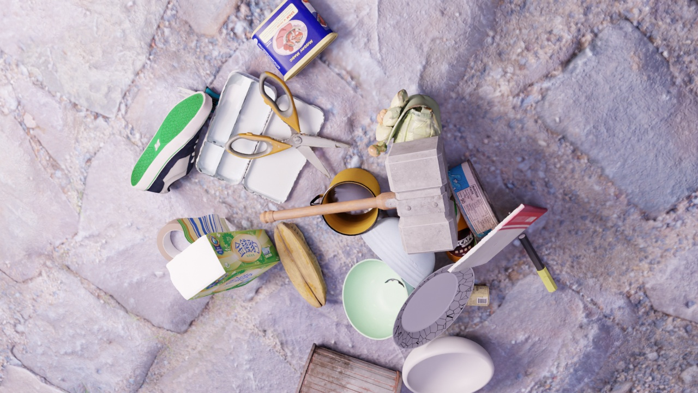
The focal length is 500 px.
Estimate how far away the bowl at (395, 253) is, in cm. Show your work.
Edge pixels: (375, 224), (428, 275)
Actual span parallel to the image plane ~ 13.2 cm
Apparent span = sqrt((428 - 375)**2 + (275 - 224)**2) = 74 px
Depth = focal length * actual span / apparent span = 500 * 13.2 / 74 = 89.2 cm
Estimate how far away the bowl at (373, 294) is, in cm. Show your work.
Edge pixels: (387, 265), (357, 331)
Actual span parallel to the image plane ~ 13.9 cm
Apparent span = sqrt((387 - 357)**2 + (331 - 265)**2) = 72 px
Depth = focal length * actual span / apparent span = 500 * 13.9 / 72 = 96.5 cm
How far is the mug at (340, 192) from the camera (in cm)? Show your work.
Edge pixels: (375, 178), (329, 226)
Actual span parallel to the image plane ~ 12.2 cm
Apparent span = sqrt((375 - 329)**2 + (226 - 178)**2) = 66 px
Depth = focal length * actual span / apparent span = 500 * 12.2 / 66 = 92.4 cm
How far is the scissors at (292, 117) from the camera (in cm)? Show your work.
Edge pixels: (241, 133), (328, 177)
Actual span parallel to the image plane ~ 17.3 cm
Apparent span = sqrt((328 - 241)**2 + (177 - 133)**2) = 97 px
Depth = focal length * actual span / apparent span = 500 * 17.3 / 97 = 89.2 cm
